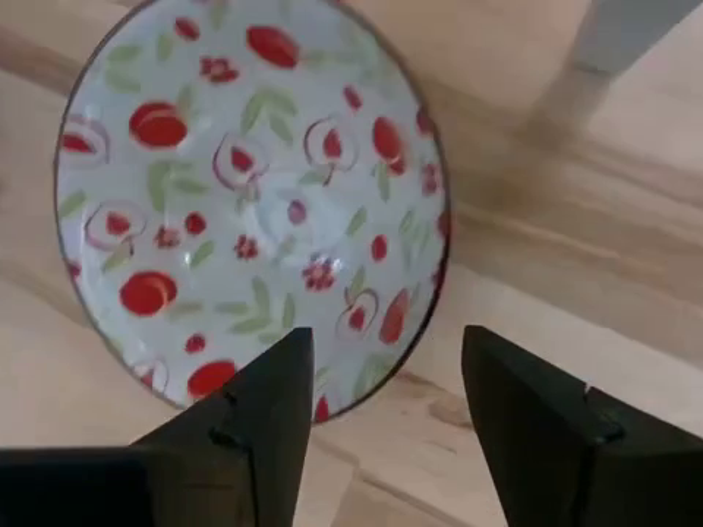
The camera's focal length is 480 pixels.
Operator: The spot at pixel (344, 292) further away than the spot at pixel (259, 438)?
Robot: Yes.
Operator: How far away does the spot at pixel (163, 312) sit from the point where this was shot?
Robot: Approx. 158 mm.
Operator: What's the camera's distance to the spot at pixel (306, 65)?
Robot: Approx. 143 mm.
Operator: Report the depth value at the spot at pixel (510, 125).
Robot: Approx. 152 mm.
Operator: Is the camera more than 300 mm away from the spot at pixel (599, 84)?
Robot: No.
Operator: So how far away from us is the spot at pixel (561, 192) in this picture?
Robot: Approx. 151 mm.
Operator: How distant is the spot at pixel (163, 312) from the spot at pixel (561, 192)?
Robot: Approx. 136 mm.
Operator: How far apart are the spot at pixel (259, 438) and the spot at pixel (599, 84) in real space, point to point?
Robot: Approx. 141 mm.
